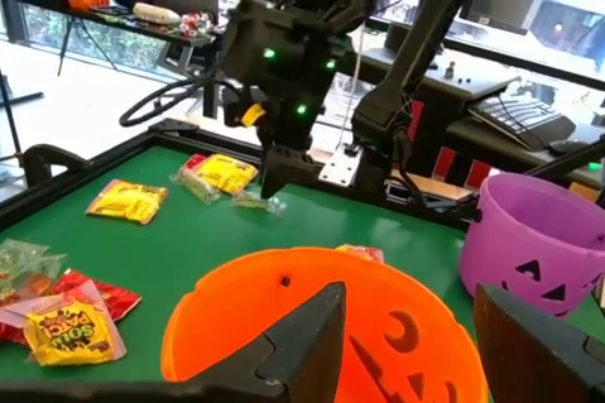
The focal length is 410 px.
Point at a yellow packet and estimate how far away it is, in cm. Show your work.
Position in the image: (221, 171)
Endpoints: (198, 164), (249, 182)
Apparent span = sqrt((249 - 198)**2 + (182 - 164)**2) = 54 px
Real span ~ 8.3 cm
Distance from the camera = focal length * real span / apparent span = 410 * 8.3 / 54 = 63.0 cm
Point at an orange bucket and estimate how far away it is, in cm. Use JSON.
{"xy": [407, 336], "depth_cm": 30.0}
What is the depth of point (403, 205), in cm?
66.1
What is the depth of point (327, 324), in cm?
8.0
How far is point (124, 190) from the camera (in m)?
0.53
